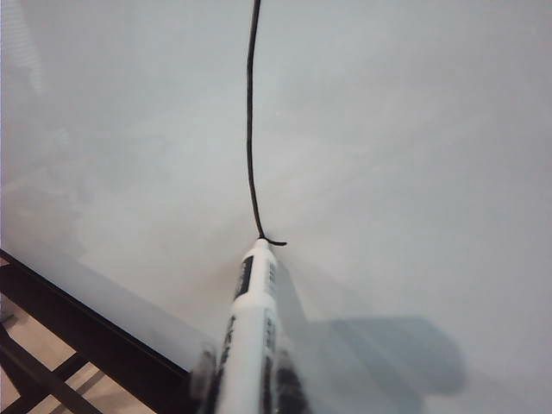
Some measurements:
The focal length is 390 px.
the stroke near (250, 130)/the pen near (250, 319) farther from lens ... The stroke
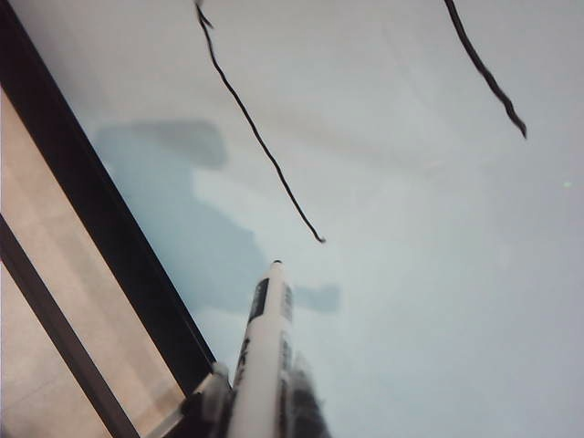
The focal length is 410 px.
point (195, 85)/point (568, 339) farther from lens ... Point (195, 85)
